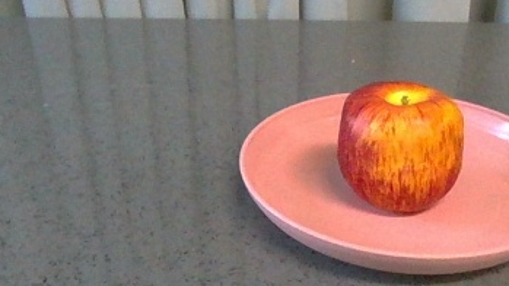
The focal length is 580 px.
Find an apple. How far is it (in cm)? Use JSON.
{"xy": [400, 136], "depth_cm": 29.5}
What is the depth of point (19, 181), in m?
0.368
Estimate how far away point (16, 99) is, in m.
0.485
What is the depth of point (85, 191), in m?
0.359
